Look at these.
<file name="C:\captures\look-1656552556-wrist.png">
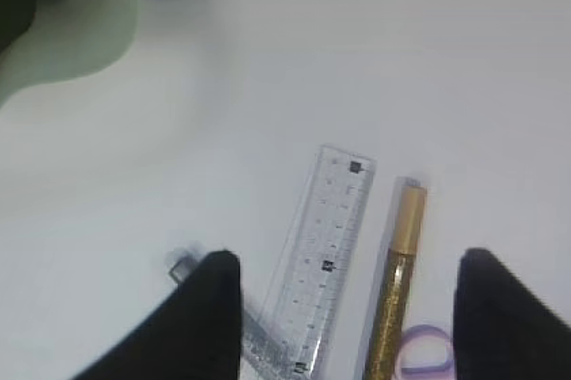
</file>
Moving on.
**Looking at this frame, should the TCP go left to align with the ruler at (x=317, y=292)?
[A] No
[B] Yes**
[B]

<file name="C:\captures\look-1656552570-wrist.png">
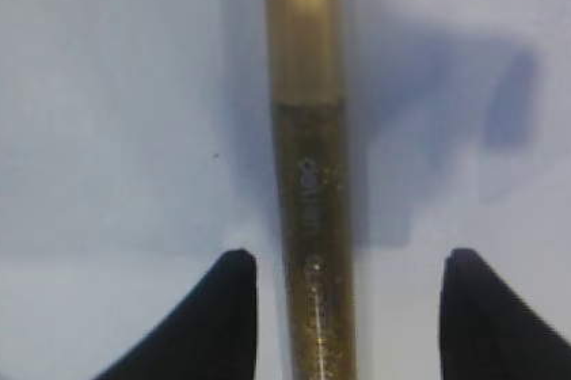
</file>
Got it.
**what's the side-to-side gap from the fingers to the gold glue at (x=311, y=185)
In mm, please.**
7 mm to the left

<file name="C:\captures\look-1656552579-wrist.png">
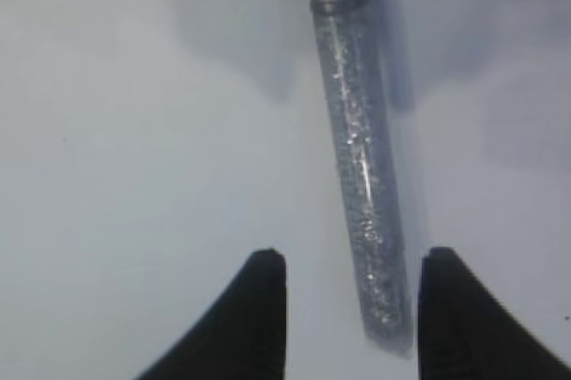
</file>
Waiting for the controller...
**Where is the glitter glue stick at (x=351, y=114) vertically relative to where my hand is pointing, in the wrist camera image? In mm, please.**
15 mm up

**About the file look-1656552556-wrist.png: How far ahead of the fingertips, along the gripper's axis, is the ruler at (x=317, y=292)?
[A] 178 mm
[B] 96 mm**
[A]

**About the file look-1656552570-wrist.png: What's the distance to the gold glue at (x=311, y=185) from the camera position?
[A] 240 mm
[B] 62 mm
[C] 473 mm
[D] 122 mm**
[D]

